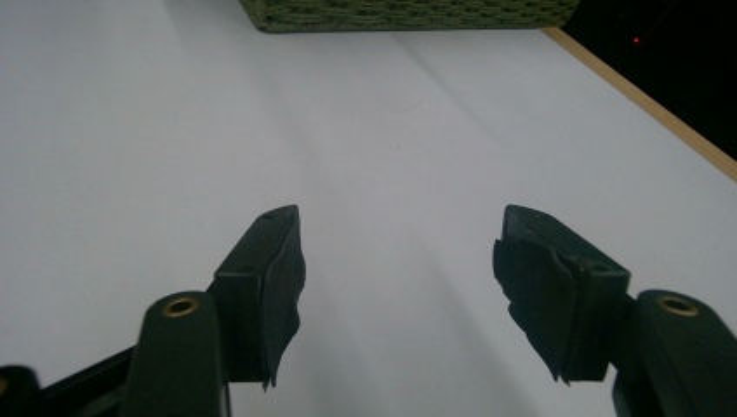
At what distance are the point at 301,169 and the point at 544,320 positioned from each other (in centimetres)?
15.7

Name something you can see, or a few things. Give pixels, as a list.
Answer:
- basket wall [400,14]

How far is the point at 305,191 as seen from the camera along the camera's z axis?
7.93 inches

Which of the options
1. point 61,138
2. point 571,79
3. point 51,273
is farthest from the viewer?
point 571,79

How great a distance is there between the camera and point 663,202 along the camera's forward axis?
11.08 inches

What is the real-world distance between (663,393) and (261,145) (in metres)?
0.201

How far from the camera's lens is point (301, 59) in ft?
0.914

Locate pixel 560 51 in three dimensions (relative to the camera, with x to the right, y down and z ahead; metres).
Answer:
(0.214, -0.174, 0.417)

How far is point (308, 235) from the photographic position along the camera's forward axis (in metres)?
0.185

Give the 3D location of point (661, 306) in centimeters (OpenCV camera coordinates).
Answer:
(5.0, 1.7, 6.4)

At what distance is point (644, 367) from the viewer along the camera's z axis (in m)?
0.060

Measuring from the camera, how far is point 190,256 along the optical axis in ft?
0.536

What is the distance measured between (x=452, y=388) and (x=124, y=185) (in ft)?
0.571

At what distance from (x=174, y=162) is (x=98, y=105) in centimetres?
5.9

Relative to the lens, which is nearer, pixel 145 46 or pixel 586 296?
pixel 586 296

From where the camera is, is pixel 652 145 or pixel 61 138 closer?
pixel 61 138

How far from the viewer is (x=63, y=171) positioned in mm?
174

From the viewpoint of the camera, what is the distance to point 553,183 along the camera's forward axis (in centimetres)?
26.1
